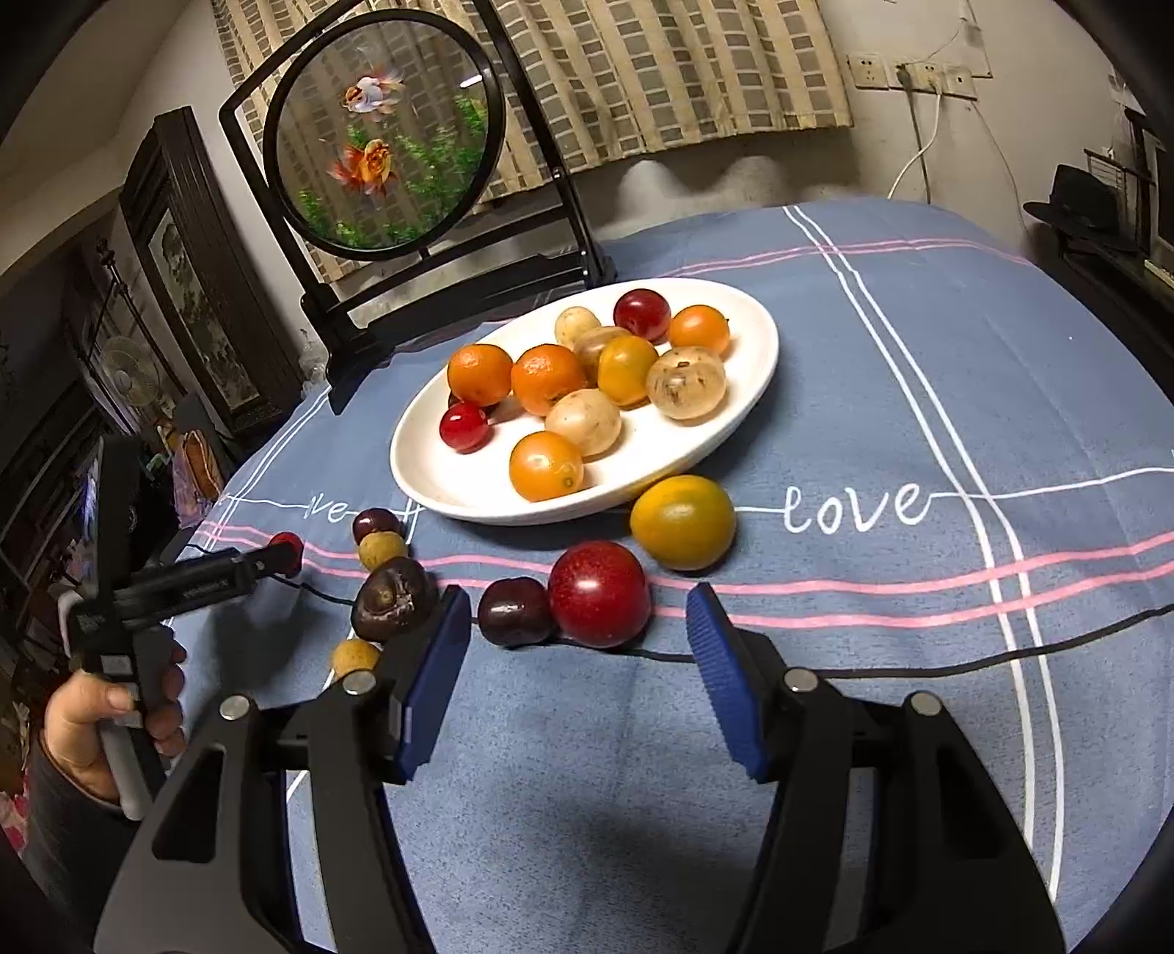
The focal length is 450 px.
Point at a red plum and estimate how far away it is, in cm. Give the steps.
Pixel: (600, 593)
Opposite edges: (589, 541), (609, 648)
Span in pixels = sqrt((609 - 589)^2 + (648 - 541)^2) = 109 px
Real span: about 4.0 cm
Distance = focal length * real span / span in pixels = 450 * 4.0 / 109 = 16.5 cm
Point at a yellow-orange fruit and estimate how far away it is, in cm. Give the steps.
Pixel: (683, 522)
Opposite edges: (651, 486), (722, 558)
Span in pixels = sqrt((722 - 651)^2 + (558 - 486)^2) = 101 px
Real span: about 4.0 cm
Distance = focal length * real span / span in pixels = 450 * 4.0 / 101 = 17.8 cm
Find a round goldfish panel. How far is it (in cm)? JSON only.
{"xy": [382, 133], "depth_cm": 32.6}
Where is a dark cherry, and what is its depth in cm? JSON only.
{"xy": [514, 611], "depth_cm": 17.1}
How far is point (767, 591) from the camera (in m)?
0.159
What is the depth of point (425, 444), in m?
0.301
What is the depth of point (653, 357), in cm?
25.0
